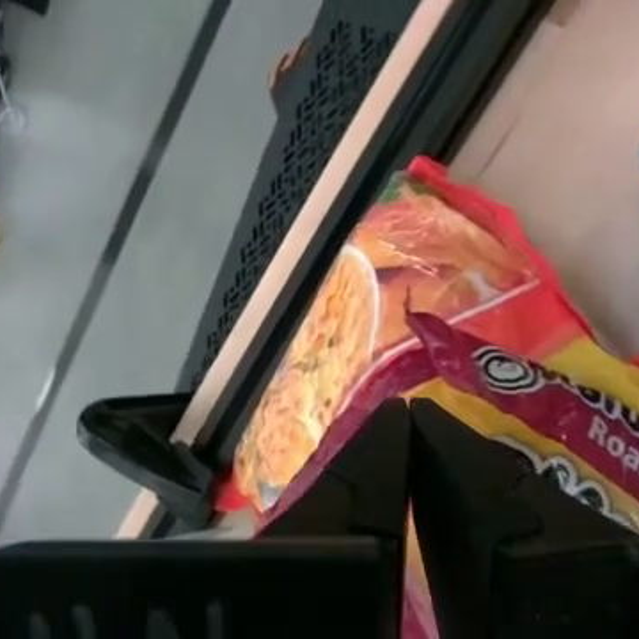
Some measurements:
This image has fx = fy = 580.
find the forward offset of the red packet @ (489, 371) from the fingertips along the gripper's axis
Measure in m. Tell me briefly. About 0.031 m, forward only.
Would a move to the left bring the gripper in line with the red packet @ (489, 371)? no
